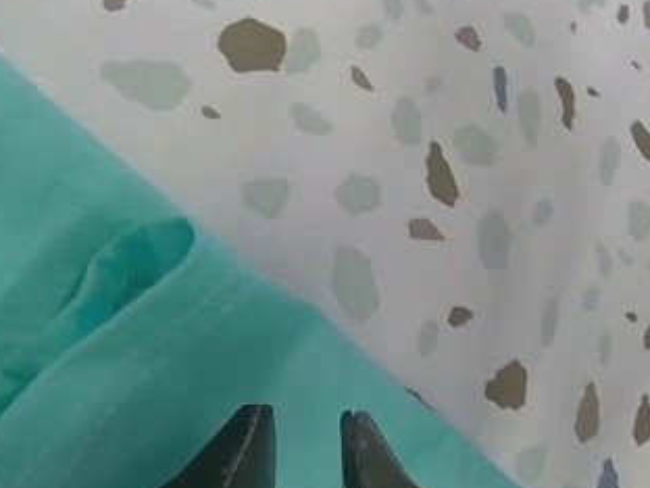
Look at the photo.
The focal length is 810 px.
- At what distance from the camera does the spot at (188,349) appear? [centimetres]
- Maybe 17.3 centimetres.
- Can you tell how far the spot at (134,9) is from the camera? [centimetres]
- Looks like 20.5 centimetres.
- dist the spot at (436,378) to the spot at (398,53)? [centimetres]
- My estimate is 10.0 centimetres.
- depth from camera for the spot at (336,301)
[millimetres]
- Approximately 222 millimetres.
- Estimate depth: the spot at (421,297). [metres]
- I'd say 0.239 metres.
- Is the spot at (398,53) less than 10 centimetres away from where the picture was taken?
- no
